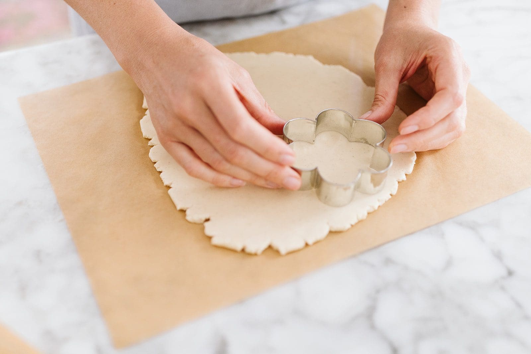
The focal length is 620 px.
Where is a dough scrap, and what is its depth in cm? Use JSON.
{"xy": [280, 207], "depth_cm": 49.6}
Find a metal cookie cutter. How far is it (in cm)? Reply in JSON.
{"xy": [353, 135], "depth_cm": 54.0}
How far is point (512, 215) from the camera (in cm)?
51.4
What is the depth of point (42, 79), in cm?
62.9
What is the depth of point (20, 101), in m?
0.601
